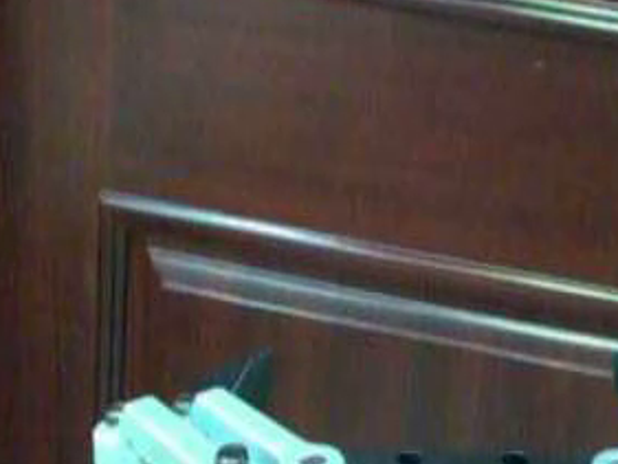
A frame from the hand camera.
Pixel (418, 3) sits eighteen inches from the camera.
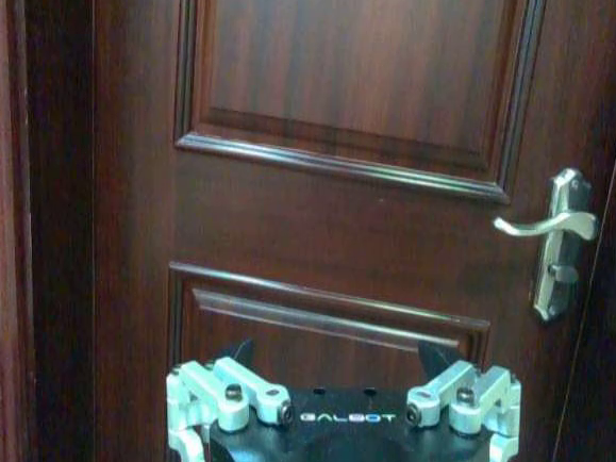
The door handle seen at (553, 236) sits seventeen inches from the camera.
